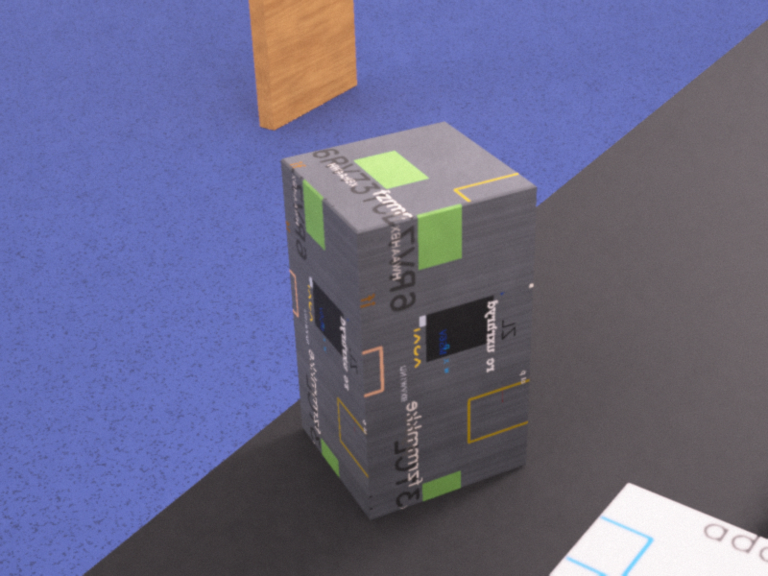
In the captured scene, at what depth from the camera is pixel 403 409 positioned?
1.563 feet

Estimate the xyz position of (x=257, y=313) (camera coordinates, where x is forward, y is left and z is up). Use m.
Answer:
(2.216, 0.232, -0.047)

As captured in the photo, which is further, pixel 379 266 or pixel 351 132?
pixel 351 132

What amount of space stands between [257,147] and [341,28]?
418 mm

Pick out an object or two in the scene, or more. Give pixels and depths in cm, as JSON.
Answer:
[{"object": "box", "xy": [411, 311], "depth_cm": 45.5}]

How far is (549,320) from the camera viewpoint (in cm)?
62.4

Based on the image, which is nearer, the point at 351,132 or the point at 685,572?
the point at 685,572

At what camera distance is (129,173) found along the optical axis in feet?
9.023

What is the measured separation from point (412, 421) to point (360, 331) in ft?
0.174

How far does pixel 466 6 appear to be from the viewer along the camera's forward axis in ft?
12.172

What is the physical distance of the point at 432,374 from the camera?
0.475m

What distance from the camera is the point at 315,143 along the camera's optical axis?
2.861 metres

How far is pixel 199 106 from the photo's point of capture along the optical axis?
308.3 centimetres

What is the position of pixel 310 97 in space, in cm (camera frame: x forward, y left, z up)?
(301.1, 18.3, 47.6)

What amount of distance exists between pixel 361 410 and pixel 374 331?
0.038 meters

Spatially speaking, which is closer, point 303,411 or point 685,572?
point 685,572

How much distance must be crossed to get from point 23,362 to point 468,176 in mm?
1775

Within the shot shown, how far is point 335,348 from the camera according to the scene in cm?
48.0
